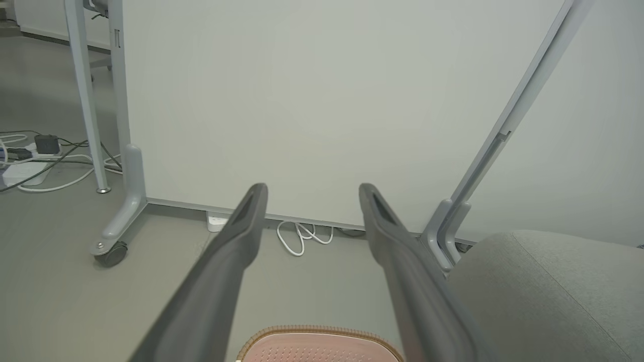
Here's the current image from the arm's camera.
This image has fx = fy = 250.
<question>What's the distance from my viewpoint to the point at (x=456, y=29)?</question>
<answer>about 565 millimeters</answer>
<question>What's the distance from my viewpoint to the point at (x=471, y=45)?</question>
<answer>about 586 millimeters</answer>
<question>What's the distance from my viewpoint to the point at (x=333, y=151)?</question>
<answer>about 692 millimeters</answer>
